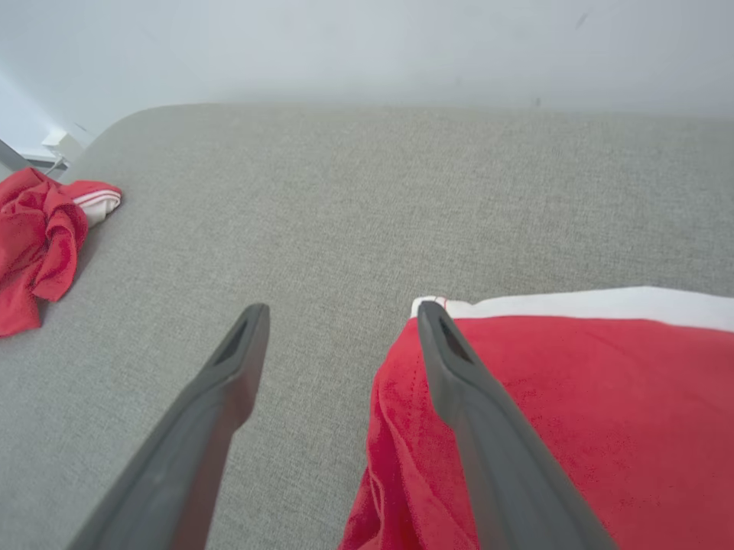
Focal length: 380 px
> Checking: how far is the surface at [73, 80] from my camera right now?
about 71.7 centimetres
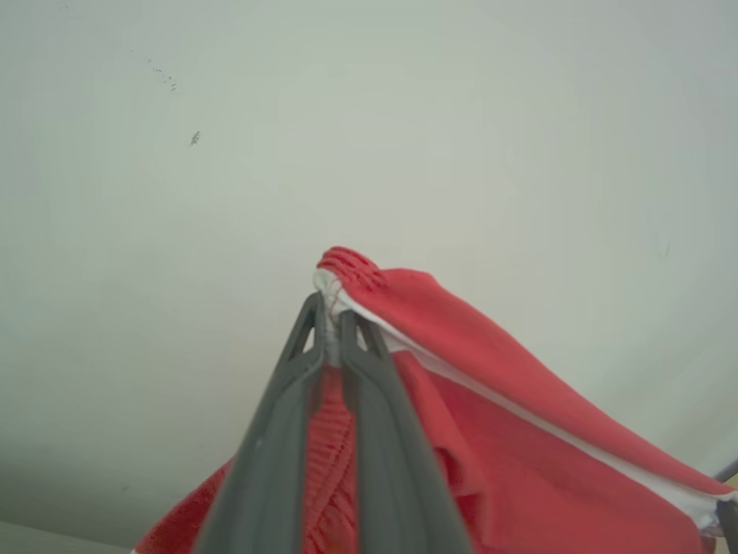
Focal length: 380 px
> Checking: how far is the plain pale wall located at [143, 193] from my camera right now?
about 23.4 centimetres
